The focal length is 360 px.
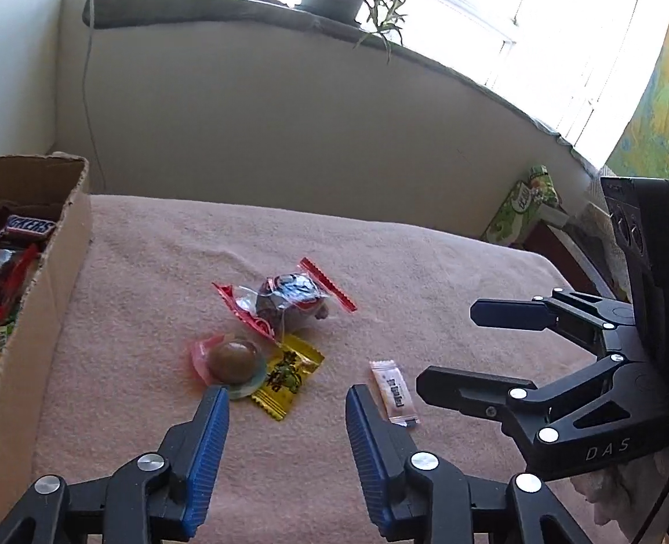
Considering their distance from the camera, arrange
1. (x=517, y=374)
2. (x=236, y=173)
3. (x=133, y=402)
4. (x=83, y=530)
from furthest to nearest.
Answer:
(x=236, y=173), (x=517, y=374), (x=133, y=402), (x=83, y=530)

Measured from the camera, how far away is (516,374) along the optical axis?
0.900ft

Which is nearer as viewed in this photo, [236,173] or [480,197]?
[236,173]

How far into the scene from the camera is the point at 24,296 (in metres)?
0.10

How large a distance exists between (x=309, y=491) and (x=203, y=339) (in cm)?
10.6

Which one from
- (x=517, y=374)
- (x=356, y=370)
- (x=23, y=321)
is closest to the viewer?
(x=23, y=321)

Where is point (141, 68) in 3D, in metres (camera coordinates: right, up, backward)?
(-0.329, 0.378, -0.498)

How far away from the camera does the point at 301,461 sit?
16.4 centimetres

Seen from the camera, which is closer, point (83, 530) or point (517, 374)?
point (83, 530)

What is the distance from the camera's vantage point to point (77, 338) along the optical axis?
6.36 inches

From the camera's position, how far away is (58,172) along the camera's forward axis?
0.606 ft

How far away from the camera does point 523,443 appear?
0.10 meters

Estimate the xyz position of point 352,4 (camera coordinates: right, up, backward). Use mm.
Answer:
(55, 529, -559)

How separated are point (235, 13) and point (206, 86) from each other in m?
0.15

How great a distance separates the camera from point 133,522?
0.05 m

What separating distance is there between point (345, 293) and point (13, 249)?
0.815ft

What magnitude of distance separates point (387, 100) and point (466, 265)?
0.48 metres

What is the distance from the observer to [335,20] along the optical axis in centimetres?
57.5

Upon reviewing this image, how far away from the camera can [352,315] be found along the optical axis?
0.843 ft

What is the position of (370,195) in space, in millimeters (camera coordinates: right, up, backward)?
(88, 184, -846)

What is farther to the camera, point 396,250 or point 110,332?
point 396,250

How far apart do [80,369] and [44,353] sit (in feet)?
0.08

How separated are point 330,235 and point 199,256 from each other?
125mm
